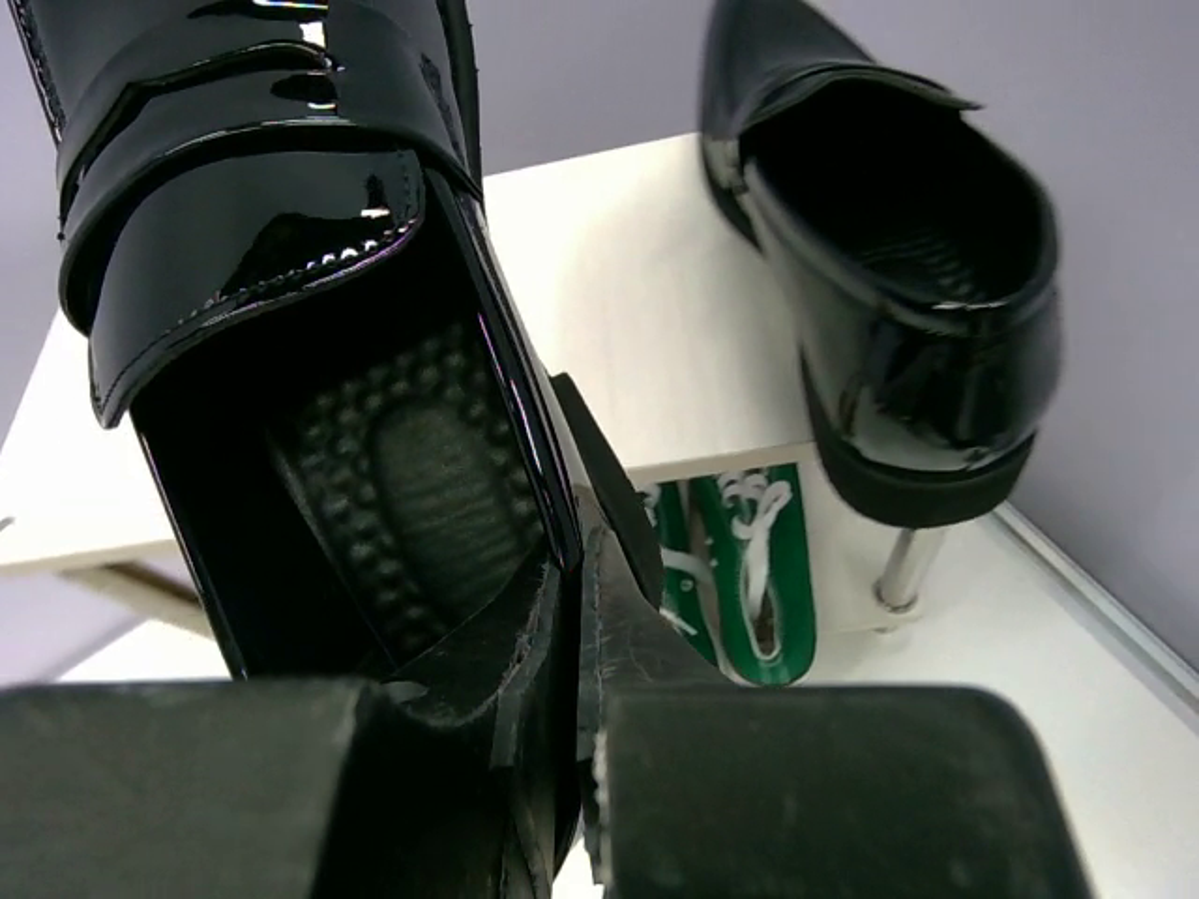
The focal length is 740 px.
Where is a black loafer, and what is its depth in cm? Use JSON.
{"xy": [905, 235], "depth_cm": 28.6}
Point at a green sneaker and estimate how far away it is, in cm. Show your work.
Position in the image: (752, 510)
Edge pixels: (717, 585), (807, 570)
Apparent size = sqrt((807 - 717)^2 + (585 - 570)^2) = 91 px
Physical size: about 6.5 cm
Depth = focal length * physical size / apparent size = 740 * 6.5 / 91 = 52.9 cm
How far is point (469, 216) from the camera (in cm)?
13.4
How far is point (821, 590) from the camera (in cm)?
55.4
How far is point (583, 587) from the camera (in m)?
0.11
